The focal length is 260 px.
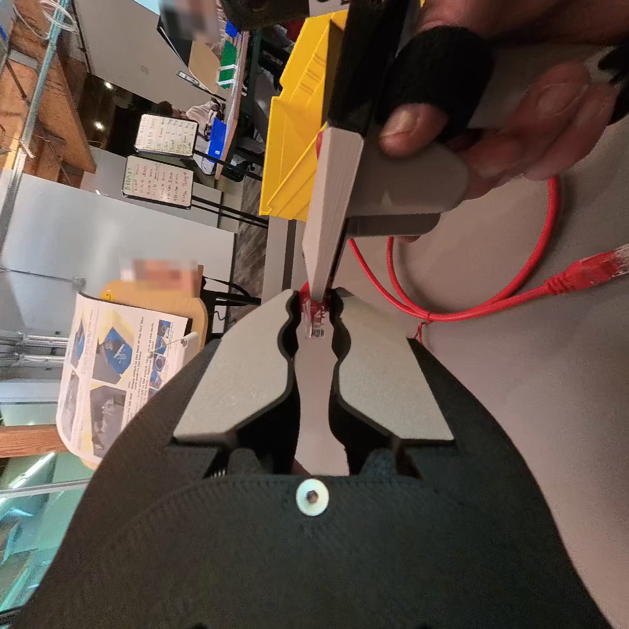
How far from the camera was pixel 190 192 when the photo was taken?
148.8 cm

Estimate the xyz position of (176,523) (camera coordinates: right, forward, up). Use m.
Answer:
(-0.024, 0.046, -0.036)

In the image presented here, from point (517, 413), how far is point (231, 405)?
186 mm

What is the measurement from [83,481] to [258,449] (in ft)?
14.881

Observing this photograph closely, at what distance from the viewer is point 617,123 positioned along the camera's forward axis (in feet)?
0.483

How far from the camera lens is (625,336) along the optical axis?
13.4 cm

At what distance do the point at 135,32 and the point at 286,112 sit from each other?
7.441 metres

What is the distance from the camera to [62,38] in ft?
15.015

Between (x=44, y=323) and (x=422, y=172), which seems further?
(x=44, y=323)

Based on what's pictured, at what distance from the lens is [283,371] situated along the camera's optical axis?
0.264 ft

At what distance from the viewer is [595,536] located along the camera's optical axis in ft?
0.438

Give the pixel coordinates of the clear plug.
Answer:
[315,323]

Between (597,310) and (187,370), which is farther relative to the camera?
(597,310)

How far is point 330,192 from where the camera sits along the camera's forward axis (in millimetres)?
100

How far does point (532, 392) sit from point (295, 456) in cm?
34.5

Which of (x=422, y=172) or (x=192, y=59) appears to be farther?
(x=192, y=59)

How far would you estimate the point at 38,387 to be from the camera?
294.2 cm

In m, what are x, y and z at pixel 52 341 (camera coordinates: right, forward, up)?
(-3.338, 3.363, -0.344)
